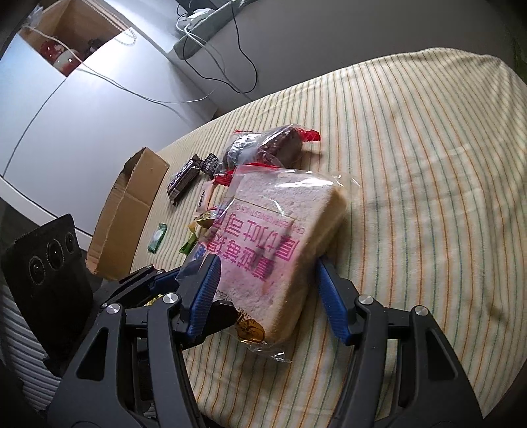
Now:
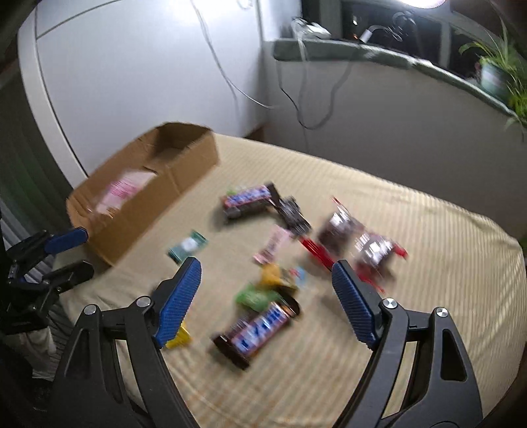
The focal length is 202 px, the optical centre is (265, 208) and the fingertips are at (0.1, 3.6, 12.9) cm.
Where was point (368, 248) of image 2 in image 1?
[259, 145]
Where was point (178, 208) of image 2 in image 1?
[151, 216]
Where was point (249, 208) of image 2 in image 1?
[184, 183]
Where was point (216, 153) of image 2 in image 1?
[162, 160]
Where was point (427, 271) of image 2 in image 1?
[362, 132]
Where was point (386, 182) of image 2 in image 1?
[294, 87]
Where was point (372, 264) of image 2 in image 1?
[263, 156]
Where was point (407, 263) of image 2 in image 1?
[330, 138]
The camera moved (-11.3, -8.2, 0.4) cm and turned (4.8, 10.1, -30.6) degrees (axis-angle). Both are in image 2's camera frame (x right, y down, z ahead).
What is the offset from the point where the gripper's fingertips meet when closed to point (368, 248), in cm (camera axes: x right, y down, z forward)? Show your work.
Same point in image 1: (259, 145)
Lens distortion: too large to triangulate
Depth ≈ 17.3 cm
Right of the camera ≈ 9.9 cm
Down from the camera ≈ 3.8 cm
From the fingertips = (right, down, depth) - fingertips = (9.9, 3.8, 17.3) - (0.1, 3.6, 12.9) = (9.8, 0.2, 4.4) cm
Between the fingers? no
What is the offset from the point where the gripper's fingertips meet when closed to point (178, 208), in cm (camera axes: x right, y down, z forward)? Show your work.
Same point in image 1: (151, 216)
Lens distortion: too large to triangulate
Depth ≈ 27.6 cm
Right of the camera ≈ -12.7 cm
Down from the camera ≈ 0.1 cm
From the fingertips = (right, down, depth) - fingertips = (-12.7, 0.1, 27.6) - (0.1, 3.6, 12.9) = (-12.8, -3.5, 14.7) cm
Between the fingers? no
